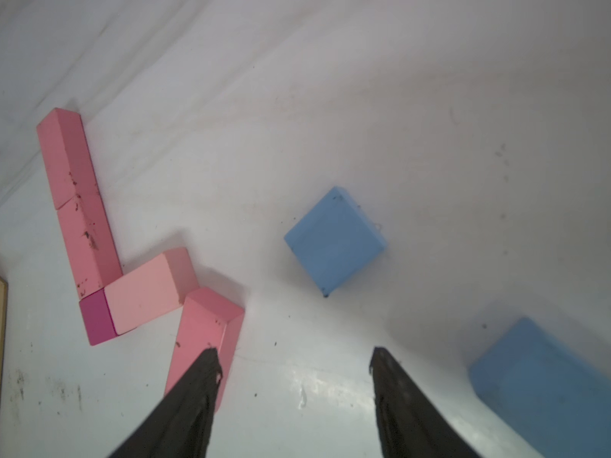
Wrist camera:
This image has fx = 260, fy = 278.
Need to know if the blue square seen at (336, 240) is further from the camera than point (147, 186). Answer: nope
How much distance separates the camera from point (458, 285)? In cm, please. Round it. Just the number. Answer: 10
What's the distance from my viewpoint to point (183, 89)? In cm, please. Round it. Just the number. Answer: 14
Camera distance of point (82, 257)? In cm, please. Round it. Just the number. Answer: 16
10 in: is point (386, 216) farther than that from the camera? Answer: nope
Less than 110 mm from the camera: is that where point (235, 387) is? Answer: nope
